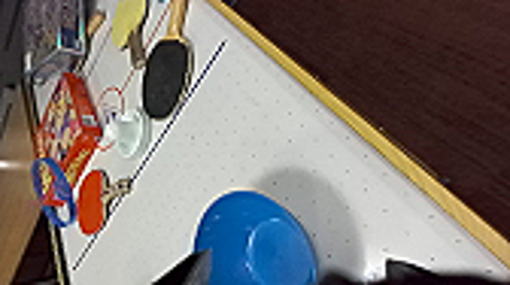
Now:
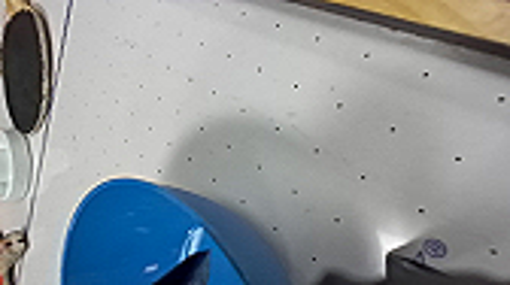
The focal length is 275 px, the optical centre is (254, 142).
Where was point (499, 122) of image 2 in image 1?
[427, 224]
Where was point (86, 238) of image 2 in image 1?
[219, 209]
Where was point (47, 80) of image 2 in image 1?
[183, 93]
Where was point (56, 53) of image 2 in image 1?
[195, 78]
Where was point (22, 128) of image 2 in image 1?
[151, 113]
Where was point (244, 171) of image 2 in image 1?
[305, 201]
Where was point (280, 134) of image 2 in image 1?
[331, 191]
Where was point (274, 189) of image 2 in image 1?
[319, 216]
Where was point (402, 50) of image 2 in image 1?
[399, 177]
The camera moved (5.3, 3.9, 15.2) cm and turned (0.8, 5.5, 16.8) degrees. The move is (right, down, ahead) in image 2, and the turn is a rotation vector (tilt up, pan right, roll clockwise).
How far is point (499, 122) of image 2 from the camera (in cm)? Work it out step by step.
Match in image 1: (427, 224)
Lens distortion: small
Without the rotation = (427, 224) rotated by (-0.8, -5.5, -16.8) degrees = (408, 176)
Shift in x = 408 − 499 = -91 px
Pixels from centre = 408 − 254 = 154 px
Depth = (focal length × move right − pixels from centre × move ahead) ÷ shift = (275 × 5.3 − 154 × 15.2) ÷ (-91) = (1457.5 − 2340.8) ÷ (-91) = -883.3 ÷ (-91) = 9.7 cm
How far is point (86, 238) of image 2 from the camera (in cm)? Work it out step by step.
Match in image 1: (219, 209)
Lens distortion: small
Without the rotation = (219, 209) rotated by (-0.8, -5.5, -16.8) degrees = (214, 225)
Shift in x = 214 − 86 = 128 px
Pixels from centre = 214 − 254 = -40 px
Depth = (focal length × move right − pixels from centre × move ahead) ÷ shift = (275 × 5.3 − (-40) × 15.2) ÷ 128 = (1457.5 − (-608)) ÷ 128 = 2065.5 ÷ 128 = 16.1 cm
